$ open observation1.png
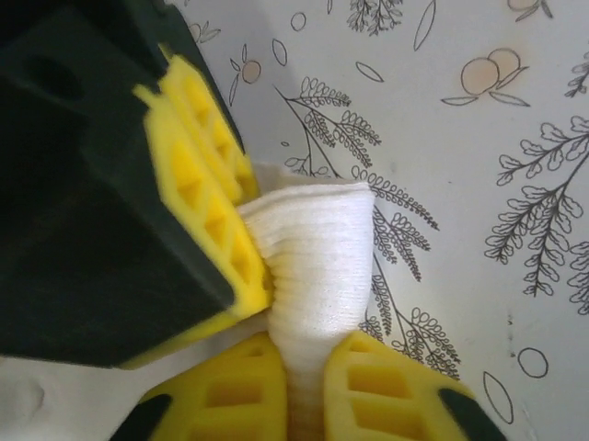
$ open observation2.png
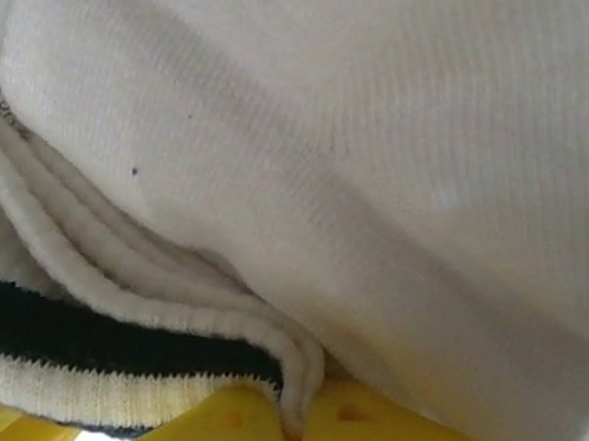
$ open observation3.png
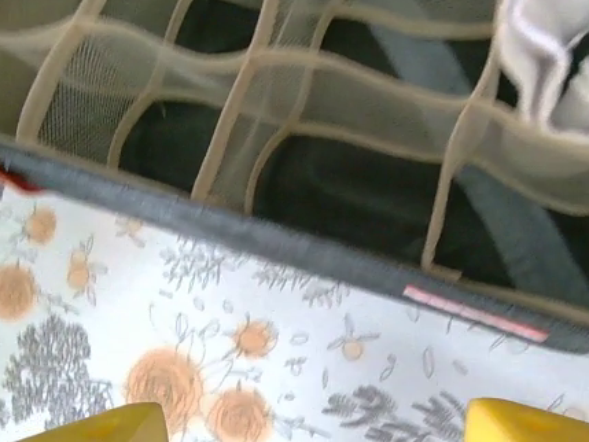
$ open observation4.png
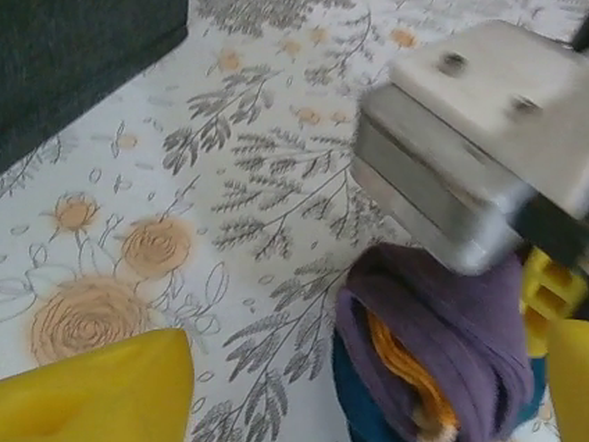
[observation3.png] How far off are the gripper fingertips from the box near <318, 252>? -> about 7.5 cm
